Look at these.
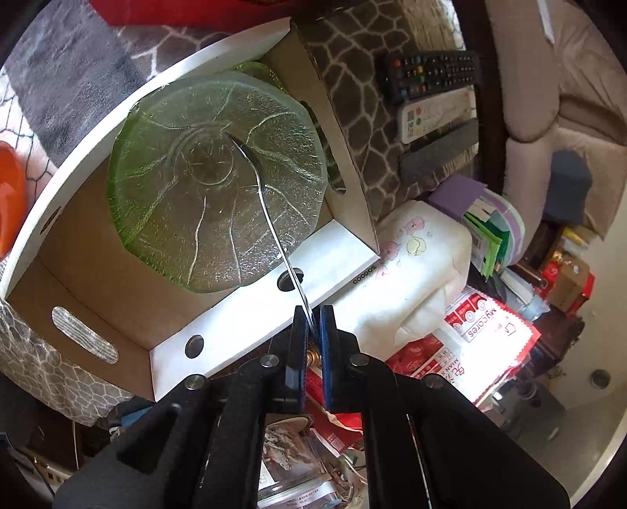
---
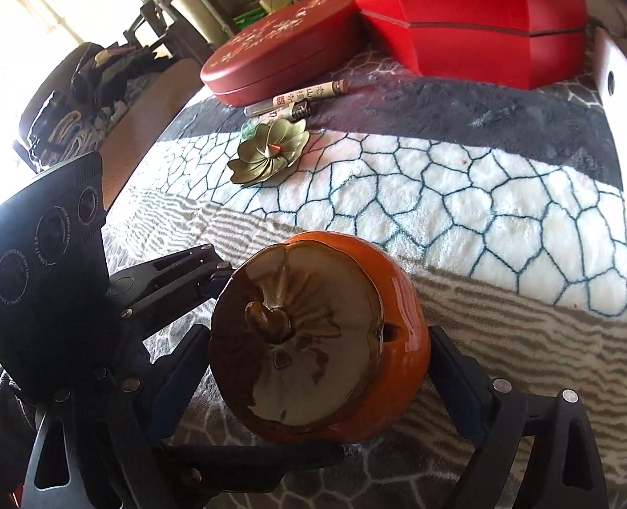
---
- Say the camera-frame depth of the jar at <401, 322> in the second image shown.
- 81 mm
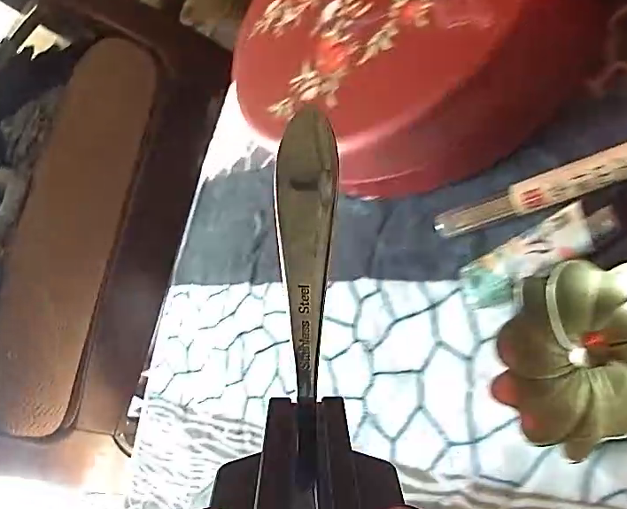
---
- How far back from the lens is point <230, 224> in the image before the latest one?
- 221 mm
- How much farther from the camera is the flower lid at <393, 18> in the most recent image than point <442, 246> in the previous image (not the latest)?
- 128 mm
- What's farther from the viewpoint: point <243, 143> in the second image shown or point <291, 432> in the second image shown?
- Point <243, 143> in the second image shown
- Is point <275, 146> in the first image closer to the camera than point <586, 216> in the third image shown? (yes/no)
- Yes
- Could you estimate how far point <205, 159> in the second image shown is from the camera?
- 294 mm
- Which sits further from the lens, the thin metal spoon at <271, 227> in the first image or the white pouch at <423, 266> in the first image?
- The white pouch
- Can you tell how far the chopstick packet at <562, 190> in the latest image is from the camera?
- 227 mm
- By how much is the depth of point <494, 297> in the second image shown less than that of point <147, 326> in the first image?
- 76 mm
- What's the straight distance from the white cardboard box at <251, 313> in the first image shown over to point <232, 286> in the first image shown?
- 85 mm
